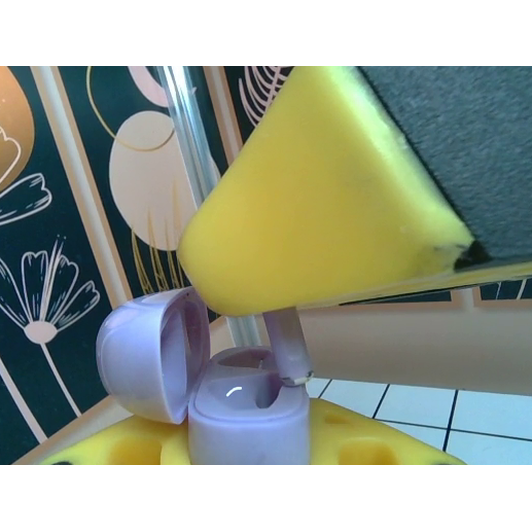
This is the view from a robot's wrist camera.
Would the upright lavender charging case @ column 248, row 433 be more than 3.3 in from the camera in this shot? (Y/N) N
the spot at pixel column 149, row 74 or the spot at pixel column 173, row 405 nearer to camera Of the spot at pixel column 149, row 74 and the spot at pixel column 173, row 405, the lower depth value goes to the spot at pixel column 173, row 405.
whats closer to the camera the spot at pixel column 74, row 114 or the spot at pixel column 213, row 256 Of the spot at pixel column 213, row 256 and the spot at pixel column 74, row 114, the one nearer the lens is the spot at pixel column 213, row 256.
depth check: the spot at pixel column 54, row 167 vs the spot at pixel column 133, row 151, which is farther Of the spot at pixel column 54, row 167 and the spot at pixel column 133, row 151, the one sitting further away is the spot at pixel column 133, row 151.
